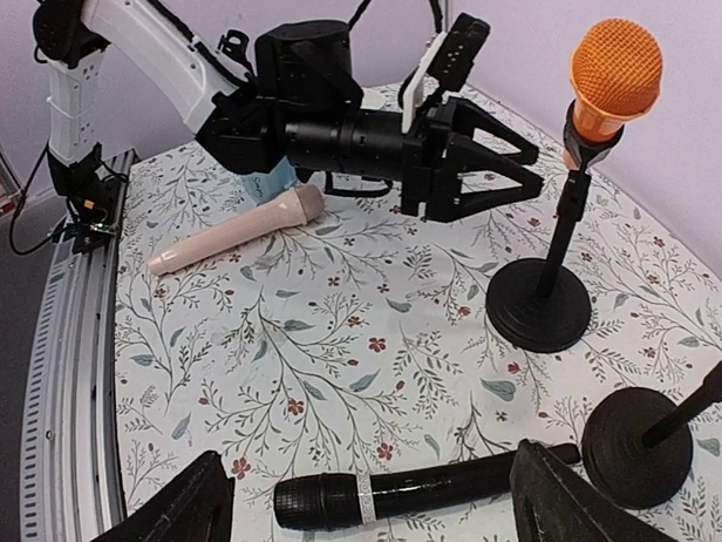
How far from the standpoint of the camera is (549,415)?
30.3 centimetres

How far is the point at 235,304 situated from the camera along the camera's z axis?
0.42 metres

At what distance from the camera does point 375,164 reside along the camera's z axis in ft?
0.98

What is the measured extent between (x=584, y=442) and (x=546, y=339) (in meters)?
0.10

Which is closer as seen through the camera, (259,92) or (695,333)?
(259,92)

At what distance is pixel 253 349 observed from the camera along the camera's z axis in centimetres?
38.1

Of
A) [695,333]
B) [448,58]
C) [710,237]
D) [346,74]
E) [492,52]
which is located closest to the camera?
[448,58]

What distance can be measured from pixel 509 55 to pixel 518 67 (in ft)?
0.11

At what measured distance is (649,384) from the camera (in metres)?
0.30

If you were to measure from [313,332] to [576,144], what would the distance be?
286mm

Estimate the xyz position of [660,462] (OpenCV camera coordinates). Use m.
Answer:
(0.246, 0.159, 0.238)

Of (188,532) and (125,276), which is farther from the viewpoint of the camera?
(125,276)

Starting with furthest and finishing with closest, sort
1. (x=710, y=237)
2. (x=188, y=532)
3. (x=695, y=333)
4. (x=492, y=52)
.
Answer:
1. (x=492, y=52)
2. (x=710, y=237)
3. (x=695, y=333)
4. (x=188, y=532)

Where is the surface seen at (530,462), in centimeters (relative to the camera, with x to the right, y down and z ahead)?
(4.0, 4.6, 8.2)

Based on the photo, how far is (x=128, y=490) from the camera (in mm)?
283

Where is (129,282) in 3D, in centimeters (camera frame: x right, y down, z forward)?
(-30.1, 1.5, 46.1)

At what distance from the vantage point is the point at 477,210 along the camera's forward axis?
0.931 feet

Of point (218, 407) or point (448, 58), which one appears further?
point (218, 407)

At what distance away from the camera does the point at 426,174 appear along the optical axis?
0.27 metres

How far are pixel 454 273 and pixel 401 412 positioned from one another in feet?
0.54

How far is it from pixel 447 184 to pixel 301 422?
0.23 metres

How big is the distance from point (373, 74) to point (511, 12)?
34.5 centimetres

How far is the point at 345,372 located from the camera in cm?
35.6
